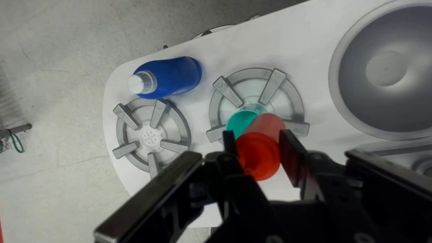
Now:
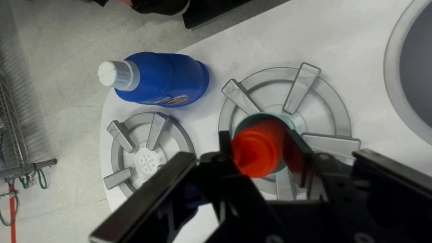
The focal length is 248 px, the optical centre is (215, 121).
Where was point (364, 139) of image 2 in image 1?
[312, 122]
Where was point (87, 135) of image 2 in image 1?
[62, 100]
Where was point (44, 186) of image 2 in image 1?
[21, 150]
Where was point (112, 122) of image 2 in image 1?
[118, 105]
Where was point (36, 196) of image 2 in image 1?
[12, 160]
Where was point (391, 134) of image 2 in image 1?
[329, 119]
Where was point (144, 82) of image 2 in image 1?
[160, 86]
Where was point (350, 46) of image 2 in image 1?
[308, 54]
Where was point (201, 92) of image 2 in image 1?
[196, 84]
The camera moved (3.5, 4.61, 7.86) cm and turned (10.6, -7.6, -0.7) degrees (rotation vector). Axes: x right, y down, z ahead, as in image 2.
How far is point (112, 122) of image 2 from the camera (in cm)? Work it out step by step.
Same point in image 1: (118, 105)
Lens distortion: small
Without the rotation = (118, 105) rotated by (-10.6, 7.6, 0.7) degrees = (154, 150)
Parallax in x = 154 - 112 = 42 px
Pixels from centre = 154 - 215 = -61 px
Depth = (focal length * move right - pixels from centre * move ahead) / parallax = (248 * 3.5 - (-61) * 7.86) / 42 = (868 - (-479.46)) / 42 = 1347.46 / 42 = 32.1 cm
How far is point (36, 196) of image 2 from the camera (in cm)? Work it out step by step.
Same point in image 1: (12, 160)
Lens distortion: small
Without the rotation = (12, 160) rotated by (-10.6, 7.6, 0.7) degrees = (54, 201)
Parallax in x = 54 - 36 = 18 px
Pixels from centre = 54 - 215 = -161 px
Depth = (focal length * move right - pixels from centre * move ahead) / parallax = (248 * 3.5 - (-161) * 7.86) / 18 = (868 - (-1265.46)) / 18 = 2133.46 / 18 = 118.5 cm
